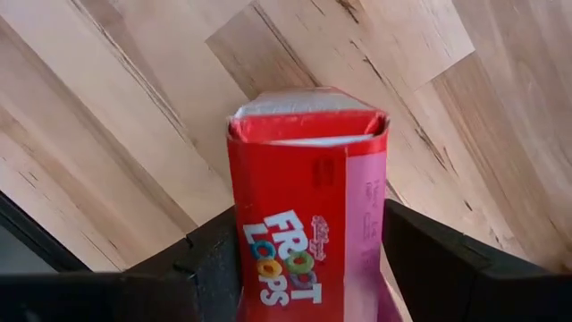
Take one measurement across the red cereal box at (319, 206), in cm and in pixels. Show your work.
Actual size ≈ 3.9 cm
Edge pixels: (237, 211), (382, 203)
Size in pixels = √((382 - 237)² + (211 - 203)²) = 145 px
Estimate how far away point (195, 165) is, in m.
0.20
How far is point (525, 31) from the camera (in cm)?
17.5
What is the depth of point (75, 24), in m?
0.17
